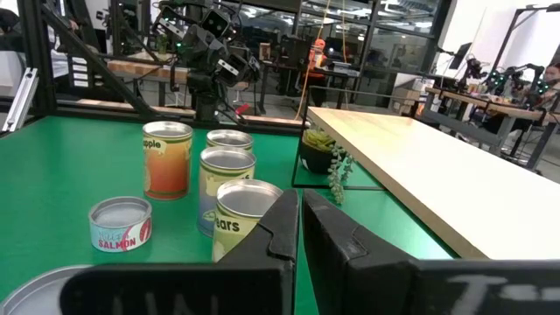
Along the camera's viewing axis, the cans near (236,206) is 26.6 centimeters out.
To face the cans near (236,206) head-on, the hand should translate 5.1 centimeters to the left and 8.1 centimeters down.
